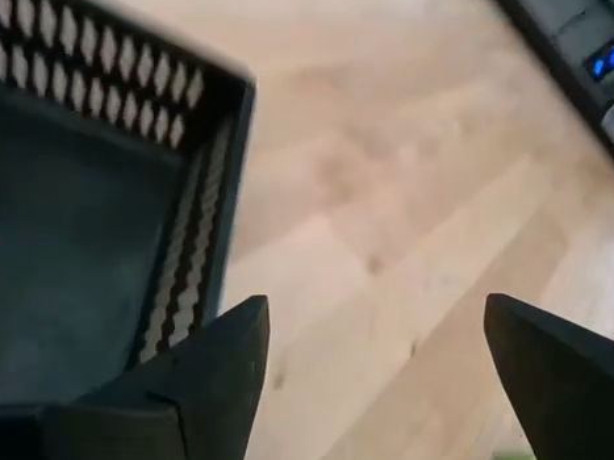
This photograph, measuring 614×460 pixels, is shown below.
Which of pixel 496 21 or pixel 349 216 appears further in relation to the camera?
pixel 496 21

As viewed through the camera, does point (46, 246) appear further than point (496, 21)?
No

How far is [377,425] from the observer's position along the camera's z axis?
19.9cm

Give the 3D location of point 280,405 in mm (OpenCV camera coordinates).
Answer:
(-11, 74, 181)

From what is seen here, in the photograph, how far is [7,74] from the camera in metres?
0.176

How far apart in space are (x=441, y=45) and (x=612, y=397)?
44.2cm

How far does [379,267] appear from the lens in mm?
247

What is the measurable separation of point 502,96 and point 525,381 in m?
0.451

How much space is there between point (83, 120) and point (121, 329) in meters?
0.094

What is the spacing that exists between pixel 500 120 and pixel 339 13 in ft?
0.652

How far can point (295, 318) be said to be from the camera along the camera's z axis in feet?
0.667

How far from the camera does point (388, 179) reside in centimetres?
28.8

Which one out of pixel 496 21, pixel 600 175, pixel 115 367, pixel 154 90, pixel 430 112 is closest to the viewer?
pixel 115 367

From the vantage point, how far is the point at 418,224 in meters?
0.283

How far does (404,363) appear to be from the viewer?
0.224 metres

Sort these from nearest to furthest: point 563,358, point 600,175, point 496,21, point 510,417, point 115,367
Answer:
point 563,358 < point 115,367 < point 510,417 < point 600,175 < point 496,21

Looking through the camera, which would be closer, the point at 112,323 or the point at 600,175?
the point at 112,323

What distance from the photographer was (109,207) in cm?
18.4

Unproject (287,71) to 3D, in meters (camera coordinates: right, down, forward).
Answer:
(-0.012, -0.105, 0.284)

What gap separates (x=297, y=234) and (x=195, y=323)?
0.104 metres

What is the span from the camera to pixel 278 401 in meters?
0.181

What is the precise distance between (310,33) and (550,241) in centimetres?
27.2

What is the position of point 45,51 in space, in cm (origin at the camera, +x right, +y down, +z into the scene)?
(-10.0, -6.9, 17.0)
